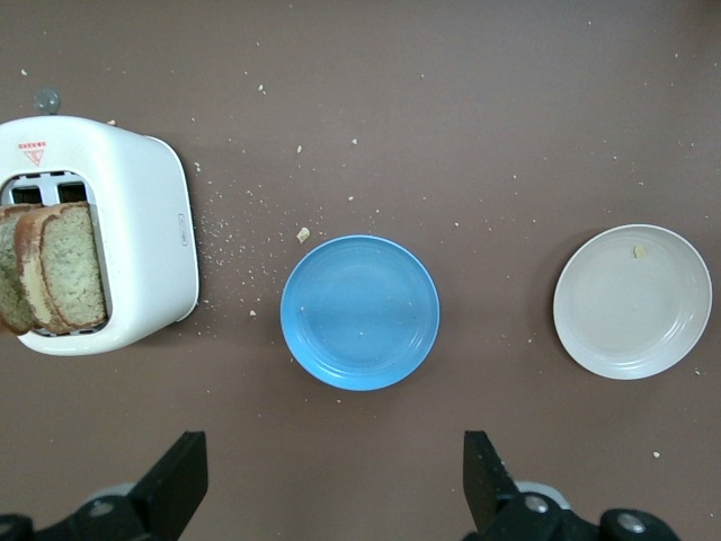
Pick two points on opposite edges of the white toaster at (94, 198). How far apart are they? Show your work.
True size: about 21.2 cm
Opposite edges: (83, 118), (115, 348)
Size in the image = sqrt((115 - 83)^2 + (348 - 118)^2) = 232 px
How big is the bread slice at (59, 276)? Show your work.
True size: about 10.5 cm
Opposite edges: (48, 207), (69, 331)
Size in the image = sqrt((69 - 48)^2 + (331 - 207)^2) = 126 px
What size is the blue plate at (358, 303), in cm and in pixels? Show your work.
True size: about 19.7 cm
Opposite edges: (281, 313), (438, 313)
Size in the image = 438 - 281 = 157 px
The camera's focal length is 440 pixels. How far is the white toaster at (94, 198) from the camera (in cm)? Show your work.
Distance = focal length * true size / size in the image = 440 * 21.2 / 232 = 40.2 cm
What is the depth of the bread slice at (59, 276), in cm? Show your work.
Distance = focal length * true size / size in the image = 440 * 10.5 / 126 = 36.7 cm
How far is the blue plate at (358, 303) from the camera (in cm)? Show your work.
Distance = focal length * true size / size in the image = 440 * 19.7 / 157 = 55.2 cm
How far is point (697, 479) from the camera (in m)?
0.591
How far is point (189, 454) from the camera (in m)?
0.135
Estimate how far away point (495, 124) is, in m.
0.532
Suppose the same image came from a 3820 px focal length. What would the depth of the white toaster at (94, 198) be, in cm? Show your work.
Distance = focal length * true size / size in the image = 3820 * 21.2 / 232 = 349.1 cm
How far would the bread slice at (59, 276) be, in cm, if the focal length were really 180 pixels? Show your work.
Distance = focal length * true size / size in the image = 180 * 10.5 / 126 = 15.0 cm
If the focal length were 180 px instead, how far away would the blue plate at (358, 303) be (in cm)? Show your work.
Distance = focal length * true size / size in the image = 180 * 19.7 / 157 = 22.6 cm
